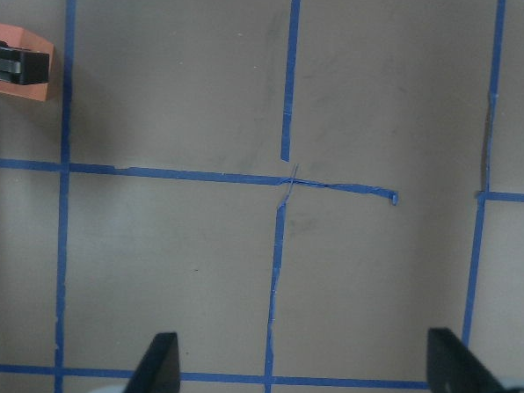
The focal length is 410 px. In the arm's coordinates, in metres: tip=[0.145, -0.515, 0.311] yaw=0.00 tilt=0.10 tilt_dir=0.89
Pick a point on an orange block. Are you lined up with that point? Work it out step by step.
Orange block: pixel (17, 37)
Going straight down, the gripper lands at: (265, 237)
Error right in the image ≈ -0.231 m
Error up in the image ≈ 0.204 m
Image right, in the arm's axes = (cos(yaw), sin(yaw)) = (cos(0.00), sin(0.00)) = (1.000, 0.000)
Image up, in the arm's axes = (-sin(yaw), cos(yaw)) = (0.000, 1.000)
Move = error right · image right + error up · image up = -0.231 · (1.000, 0.000) + 0.204 · (0.000, 1.000) = (-0.231, 0.204) m
New position = tip + move = (0.145, -0.515) + (-0.231, 0.204) = (-0.086, -0.311) m
Distance to move = √((-0.231)² + 0.204²) = 0.308 m
Lined up (within 0.02 m)? 0.308 ≥ 0.02, so no
